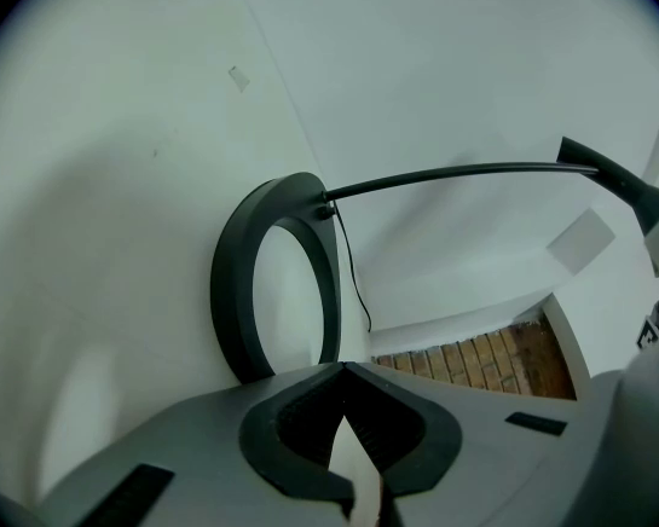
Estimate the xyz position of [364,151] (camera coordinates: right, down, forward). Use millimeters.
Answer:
(56, -187, 275)

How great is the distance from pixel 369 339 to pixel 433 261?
0.28 metres

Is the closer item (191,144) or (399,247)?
(191,144)

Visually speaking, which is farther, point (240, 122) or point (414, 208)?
point (414, 208)

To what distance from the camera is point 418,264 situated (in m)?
0.46

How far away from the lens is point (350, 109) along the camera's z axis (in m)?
0.23

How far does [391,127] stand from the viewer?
24.3 cm

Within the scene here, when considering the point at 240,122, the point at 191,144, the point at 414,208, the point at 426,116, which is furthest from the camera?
the point at 414,208

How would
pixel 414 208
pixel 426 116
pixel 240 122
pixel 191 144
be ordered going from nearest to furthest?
pixel 191 144 → pixel 240 122 → pixel 426 116 → pixel 414 208

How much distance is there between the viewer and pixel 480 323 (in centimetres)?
44.8

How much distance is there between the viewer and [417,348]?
529 millimetres

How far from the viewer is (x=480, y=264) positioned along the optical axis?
0.45 m

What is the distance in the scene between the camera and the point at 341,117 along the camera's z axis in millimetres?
238

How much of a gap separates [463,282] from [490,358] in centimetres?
29.3

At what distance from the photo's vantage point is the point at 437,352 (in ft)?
1.65

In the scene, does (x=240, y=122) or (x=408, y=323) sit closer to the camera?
(x=240, y=122)

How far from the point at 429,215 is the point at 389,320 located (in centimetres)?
27.8

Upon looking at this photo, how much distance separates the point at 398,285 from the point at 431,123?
15.73 inches

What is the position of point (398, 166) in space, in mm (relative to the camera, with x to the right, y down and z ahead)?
(119, -173, 288)

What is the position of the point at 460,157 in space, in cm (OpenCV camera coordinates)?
(23.2, -19.6, 26.1)

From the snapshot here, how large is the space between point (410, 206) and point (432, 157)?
0.10m

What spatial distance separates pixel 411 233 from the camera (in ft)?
1.29

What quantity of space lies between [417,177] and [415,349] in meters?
0.57
